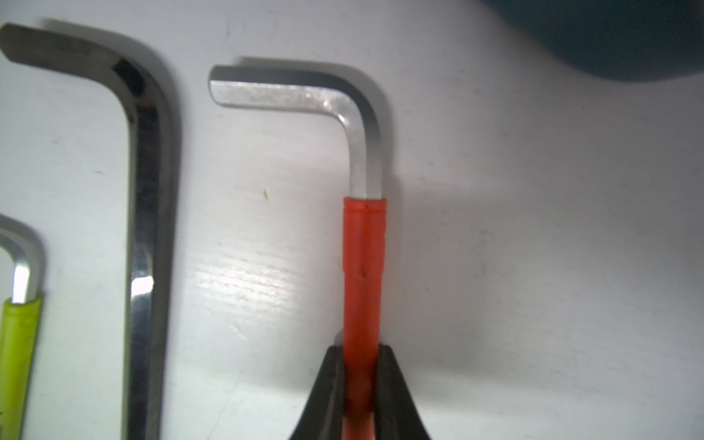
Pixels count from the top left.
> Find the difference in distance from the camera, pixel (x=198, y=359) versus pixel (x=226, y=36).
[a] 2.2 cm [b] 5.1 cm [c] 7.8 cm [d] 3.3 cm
a
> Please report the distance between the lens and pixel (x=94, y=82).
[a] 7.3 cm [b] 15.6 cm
a
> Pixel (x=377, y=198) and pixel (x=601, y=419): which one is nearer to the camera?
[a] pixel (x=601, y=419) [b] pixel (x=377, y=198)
b
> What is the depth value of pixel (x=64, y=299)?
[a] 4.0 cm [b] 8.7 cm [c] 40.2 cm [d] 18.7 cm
b
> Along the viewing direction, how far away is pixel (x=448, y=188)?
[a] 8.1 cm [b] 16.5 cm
a
